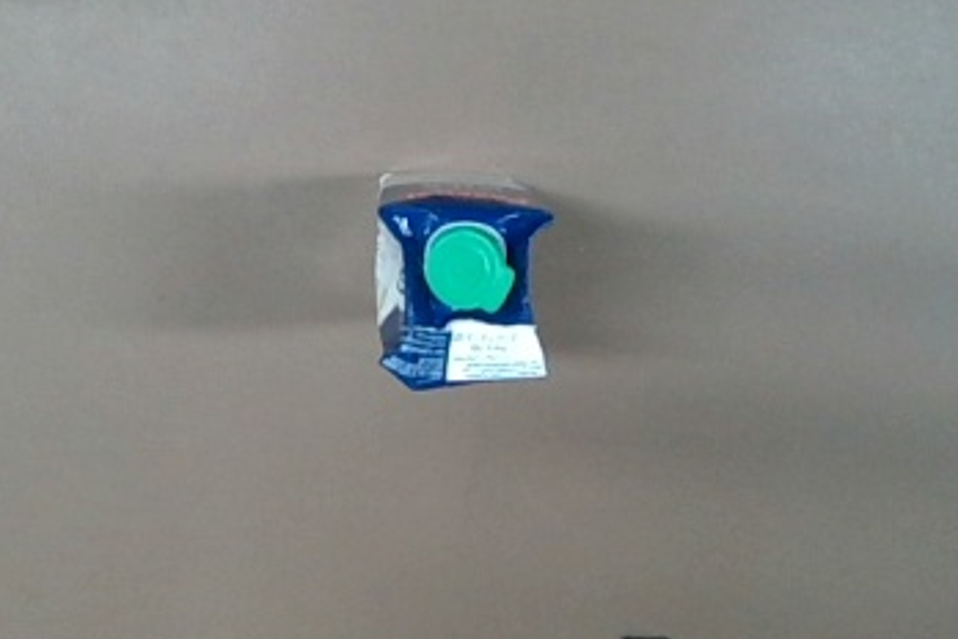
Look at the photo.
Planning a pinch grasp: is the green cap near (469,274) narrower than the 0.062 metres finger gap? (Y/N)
Y
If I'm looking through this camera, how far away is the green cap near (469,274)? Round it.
0.41 metres
